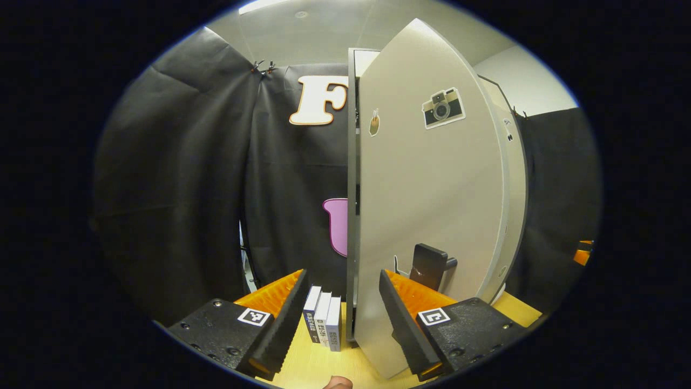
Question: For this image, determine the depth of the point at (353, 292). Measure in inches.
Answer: 12.9

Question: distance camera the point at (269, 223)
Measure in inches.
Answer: 24.9

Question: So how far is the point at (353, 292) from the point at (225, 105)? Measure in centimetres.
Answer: 74.1

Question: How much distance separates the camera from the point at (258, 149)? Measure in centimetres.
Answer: 59.7

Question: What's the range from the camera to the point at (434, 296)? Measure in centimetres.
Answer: 8.7

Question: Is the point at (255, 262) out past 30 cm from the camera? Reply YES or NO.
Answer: YES

